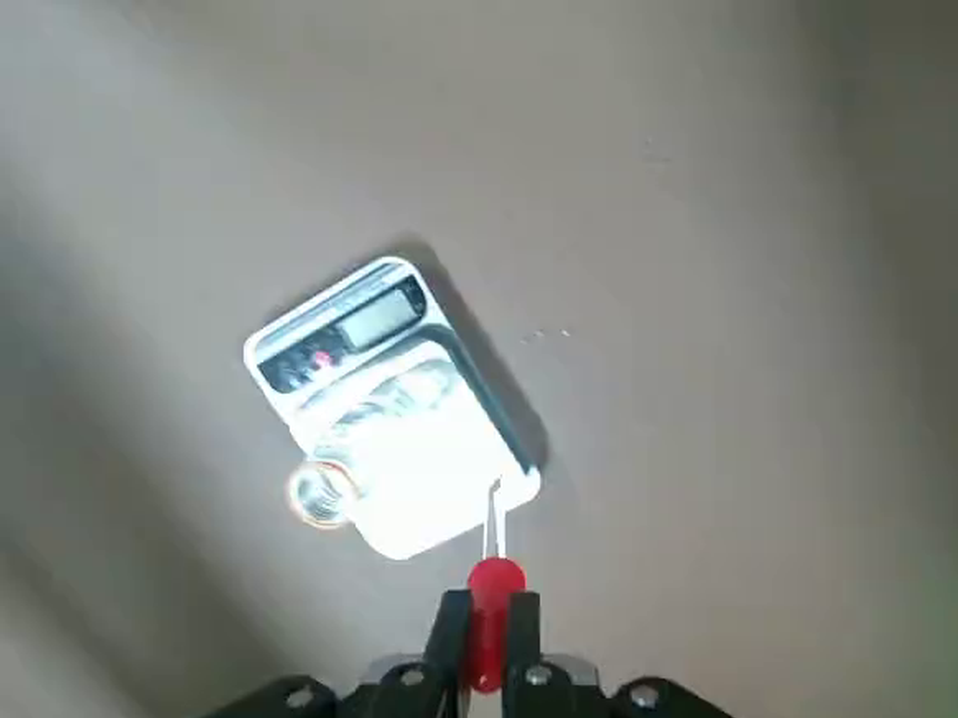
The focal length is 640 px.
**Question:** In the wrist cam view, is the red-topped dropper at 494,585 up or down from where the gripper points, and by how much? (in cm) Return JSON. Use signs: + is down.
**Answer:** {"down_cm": -0.7}

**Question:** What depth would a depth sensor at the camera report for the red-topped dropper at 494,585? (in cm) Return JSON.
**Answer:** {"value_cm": 15.9}

